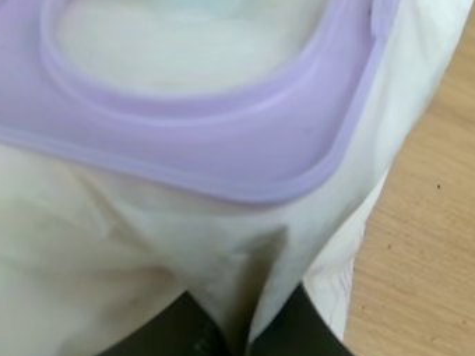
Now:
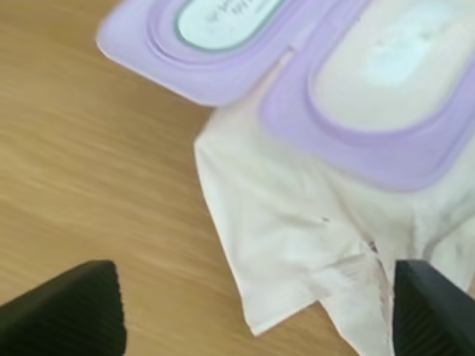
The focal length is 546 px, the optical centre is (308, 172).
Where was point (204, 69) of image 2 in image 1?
out of view
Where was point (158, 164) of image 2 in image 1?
out of view
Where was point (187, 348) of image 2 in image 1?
out of view
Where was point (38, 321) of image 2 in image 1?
on the gripper
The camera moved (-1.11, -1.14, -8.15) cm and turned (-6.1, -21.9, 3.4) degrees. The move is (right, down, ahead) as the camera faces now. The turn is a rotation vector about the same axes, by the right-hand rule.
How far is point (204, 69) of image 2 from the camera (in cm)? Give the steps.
Match in image 1: out of view, so can't triangulate
Depth by eye ≈ 19.3 cm
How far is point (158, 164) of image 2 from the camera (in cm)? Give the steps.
Match in image 1: out of view, so can't triangulate
Depth by eye ≈ 25.4 cm
